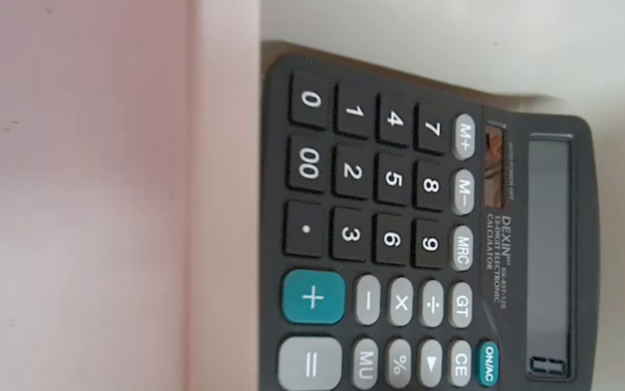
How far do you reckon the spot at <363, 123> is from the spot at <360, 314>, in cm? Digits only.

6.4

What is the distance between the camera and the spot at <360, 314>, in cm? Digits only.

16.4

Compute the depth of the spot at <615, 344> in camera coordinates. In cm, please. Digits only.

20.6

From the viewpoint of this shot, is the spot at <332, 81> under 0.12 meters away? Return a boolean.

False

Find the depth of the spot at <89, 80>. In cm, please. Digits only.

22.6

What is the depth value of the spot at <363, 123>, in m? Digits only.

0.177

